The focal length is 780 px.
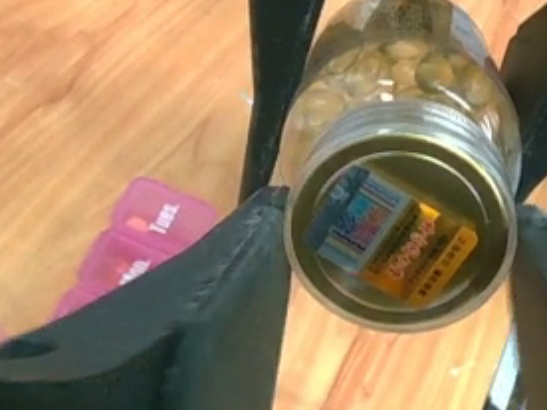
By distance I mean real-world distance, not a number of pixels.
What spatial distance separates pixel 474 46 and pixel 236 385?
9.8 cm

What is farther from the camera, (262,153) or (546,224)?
(262,153)

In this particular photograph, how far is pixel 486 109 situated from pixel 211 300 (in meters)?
0.08

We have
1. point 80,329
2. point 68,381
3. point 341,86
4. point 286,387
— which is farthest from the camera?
point 286,387

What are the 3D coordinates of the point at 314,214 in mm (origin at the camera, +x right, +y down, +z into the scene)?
(7, 2, 134)

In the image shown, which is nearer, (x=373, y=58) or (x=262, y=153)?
(x=373, y=58)

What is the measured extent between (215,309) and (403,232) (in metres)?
0.05

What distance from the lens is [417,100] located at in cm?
13.8

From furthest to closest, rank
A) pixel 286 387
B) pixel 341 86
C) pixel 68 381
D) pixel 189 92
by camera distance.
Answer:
pixel 189 92 → pixel 286 387 → pixel 341 86 → pixel 68 381

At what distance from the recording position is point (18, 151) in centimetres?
36.6

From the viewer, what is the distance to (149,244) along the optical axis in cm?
33.4

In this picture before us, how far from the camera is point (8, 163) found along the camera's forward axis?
362mm

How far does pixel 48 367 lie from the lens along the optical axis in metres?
0.07

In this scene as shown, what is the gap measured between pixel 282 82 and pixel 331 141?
3.9 cm

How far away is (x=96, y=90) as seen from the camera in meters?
0.39

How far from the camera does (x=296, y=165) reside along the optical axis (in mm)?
151

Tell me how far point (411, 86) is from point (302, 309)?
23.1 cm

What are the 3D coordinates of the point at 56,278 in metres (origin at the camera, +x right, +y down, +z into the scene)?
(-0.087, 0.029, 0.342)

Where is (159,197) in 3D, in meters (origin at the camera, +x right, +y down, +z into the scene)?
(-0.047, -0.004, 0.346)

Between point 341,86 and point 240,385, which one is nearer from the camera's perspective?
point 240,385

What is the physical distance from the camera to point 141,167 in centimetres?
37.9

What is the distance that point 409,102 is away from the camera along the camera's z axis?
0.446 ft

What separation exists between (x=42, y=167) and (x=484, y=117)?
0.26 meters
